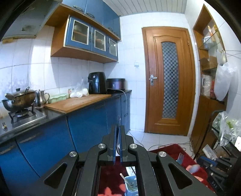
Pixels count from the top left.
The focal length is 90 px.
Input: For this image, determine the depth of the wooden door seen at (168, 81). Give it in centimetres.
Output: About 129.9 centimetres
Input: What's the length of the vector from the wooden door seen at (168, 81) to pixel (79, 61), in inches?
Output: About 54.6 inches
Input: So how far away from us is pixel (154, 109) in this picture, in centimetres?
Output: About 148.6 centimetres
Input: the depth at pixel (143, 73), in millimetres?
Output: About 1454 millimetres
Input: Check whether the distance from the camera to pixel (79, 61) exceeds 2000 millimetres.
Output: No
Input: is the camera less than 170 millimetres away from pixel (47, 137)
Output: No
